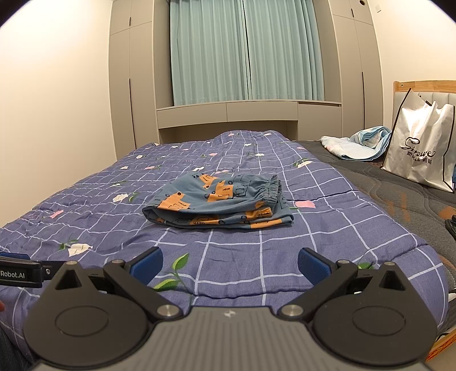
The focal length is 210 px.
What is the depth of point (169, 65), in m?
2.084
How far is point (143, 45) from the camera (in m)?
1.601
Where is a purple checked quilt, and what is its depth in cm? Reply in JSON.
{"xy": [92, 223], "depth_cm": 36.6}
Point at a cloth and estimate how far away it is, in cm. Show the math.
Position in the image: (201, 196)
Opposite edges: (152, 199), (286, 200)
Span in pixels = sqrt((286 - 152)^2 + (200 - 199)^2) = 134 px
True span ≈ 21.4 cm
Depth = focal length * true span / span in pixels = 210 * 21.4 / 134 = 33.5 cm
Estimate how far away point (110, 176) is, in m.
0.727
